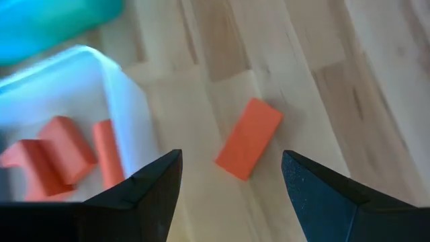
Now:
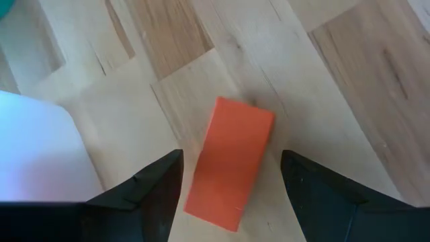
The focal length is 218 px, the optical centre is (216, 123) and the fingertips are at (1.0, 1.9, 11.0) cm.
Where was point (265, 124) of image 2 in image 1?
[275, 120]
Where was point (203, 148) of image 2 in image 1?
[233, 130]
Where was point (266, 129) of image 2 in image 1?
[275, 124]
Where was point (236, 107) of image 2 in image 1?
[261, 106]
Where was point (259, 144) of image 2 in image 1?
[268, 133]
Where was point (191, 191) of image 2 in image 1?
[222, 152]
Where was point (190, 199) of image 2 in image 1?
[221, 157]
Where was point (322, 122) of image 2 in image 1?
[311, 126]
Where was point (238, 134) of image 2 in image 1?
[260, 122]
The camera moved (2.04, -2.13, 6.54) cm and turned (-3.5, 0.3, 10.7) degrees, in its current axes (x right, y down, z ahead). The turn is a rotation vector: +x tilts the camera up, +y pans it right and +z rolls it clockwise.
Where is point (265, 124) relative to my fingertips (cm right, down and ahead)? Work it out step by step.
Same point in image 1: (275, 120)
Lens distortion: small
With the camera's turn undone = (275, 120) rotated by (3.5, -0.3, -10.7) degrees = (271, 96)
Disparity in y = 96 − 124 = -28 px
Pixels from centre = 96 − 123 = -27 px
Depth = (focal length × move down − pixels from centre × move ahead) ÷ disparity = (218 × (-2.13) − (-27) × 6.54) ÷ (-28) = (-464.34 − (-176.58)) ÷ (-28) = -287.76 ÷ (-28) = 10.3 cm
Right of the camera = (x − centre x) × depth ÷ focal length = (265 − 216) × 10.3 ÷ 218 = 2.3 cm
Down from the camera = (y − centre y) × depth ÷ focal length = (124 − 123) × 10.3 ÷ 218 = 0.0 cm
From the fingertips = (right, down, depth) − fingertips = (2.3, 0.0, 10.3) − (1.0, 1.9, 11.0) = (1.3, -1.9, -0.7) cm
Between the fingers? no
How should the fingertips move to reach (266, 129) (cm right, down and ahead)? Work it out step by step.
Same point in image 1: (275, 124)
Lens distortion: small
With the camera's turn undone = (275, 124) rotated by (3.5, -0.3, -10.7) degrees = (272, 100)
Disparity in y = 100 − 129 = -29 px
Pixels from centre = 100 − 123 = -23 px
Depth = (focal length × move down − pixels from centre × move ahead) ÷ disparity = (218 × (-2.13) − (-23) × 6.54) ÷ (-29) = (-464.34 − (-150.42)) ÷ (-29) = -313.92 ÷ (-29) = 10.8 cm
Right of the camera = (x − centre x) × depth ÷ focal length = (266 − 216) × 10.8 ÷ 218 = 2.5 cm
Down from the camera = (y − centre y) × depth ÷ focal length = (129 − 123) × 10.8 ÷ 218 = 0.3 cm
From the fingertips = (right, down, depth) − fingertips = (2.5, 0.3, 10.8) − (1.0, 1.9, 11.0) = (1.5, -1.6, -0.2) cm
Between the fingers? maybe
